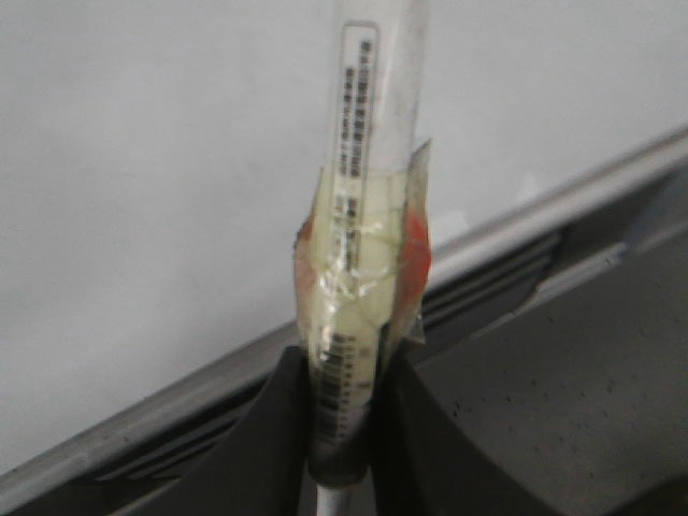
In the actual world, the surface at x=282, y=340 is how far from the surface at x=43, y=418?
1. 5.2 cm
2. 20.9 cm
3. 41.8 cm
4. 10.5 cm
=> 4
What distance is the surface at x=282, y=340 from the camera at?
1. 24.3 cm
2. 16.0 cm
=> 1
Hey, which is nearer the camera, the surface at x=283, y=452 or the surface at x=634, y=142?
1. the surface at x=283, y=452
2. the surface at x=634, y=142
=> 1
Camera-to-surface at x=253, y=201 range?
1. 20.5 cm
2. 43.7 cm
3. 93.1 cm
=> 1
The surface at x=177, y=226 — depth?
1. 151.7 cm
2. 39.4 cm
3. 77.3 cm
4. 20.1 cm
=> 4
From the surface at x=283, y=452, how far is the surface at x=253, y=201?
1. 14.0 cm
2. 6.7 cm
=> 1
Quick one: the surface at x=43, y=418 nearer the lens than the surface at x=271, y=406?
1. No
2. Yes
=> 1
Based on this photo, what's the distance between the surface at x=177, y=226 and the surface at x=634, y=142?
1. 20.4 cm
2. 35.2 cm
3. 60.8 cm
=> 1
